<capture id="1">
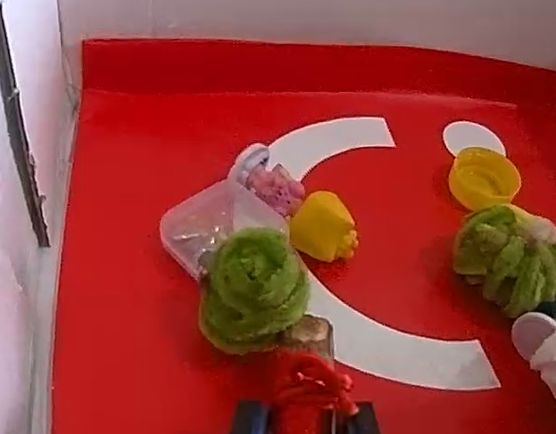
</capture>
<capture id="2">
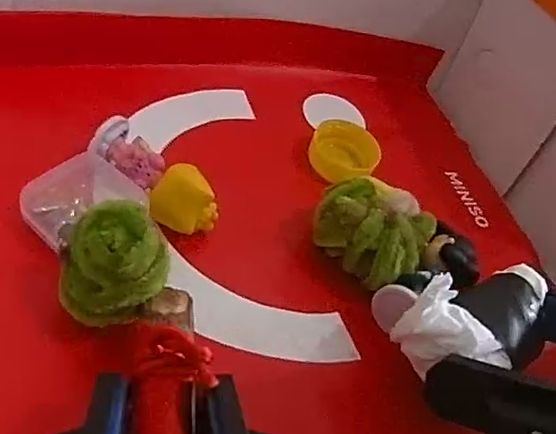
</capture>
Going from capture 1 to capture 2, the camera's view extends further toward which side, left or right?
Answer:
right
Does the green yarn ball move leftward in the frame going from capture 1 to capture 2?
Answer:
yes
